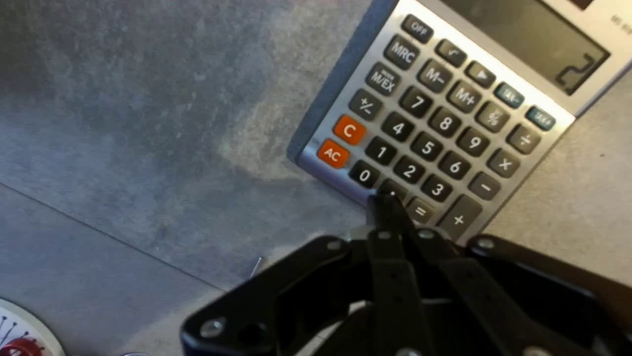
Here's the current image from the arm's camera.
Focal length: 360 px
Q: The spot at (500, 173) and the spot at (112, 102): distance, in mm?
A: Roughly 201mm.
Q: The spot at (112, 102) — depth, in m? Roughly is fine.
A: Close to 0.19m.
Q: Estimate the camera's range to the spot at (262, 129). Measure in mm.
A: Estimated at 191mm.
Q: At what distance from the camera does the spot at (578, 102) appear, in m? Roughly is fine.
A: The camera is 0.17m from the spot at (578, 102).
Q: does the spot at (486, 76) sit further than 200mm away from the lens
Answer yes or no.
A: no
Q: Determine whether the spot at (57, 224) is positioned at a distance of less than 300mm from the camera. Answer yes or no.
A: yes
